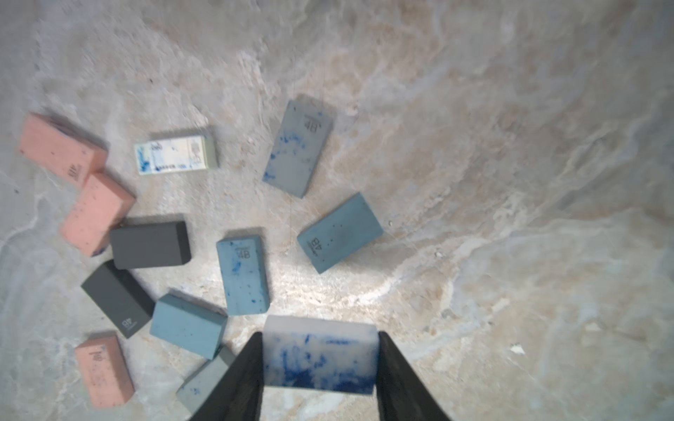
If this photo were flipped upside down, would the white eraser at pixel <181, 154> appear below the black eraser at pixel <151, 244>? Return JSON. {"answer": "yes"}
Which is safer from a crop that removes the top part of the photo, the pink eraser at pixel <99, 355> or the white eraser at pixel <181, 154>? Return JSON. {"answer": "the pink eraser"}
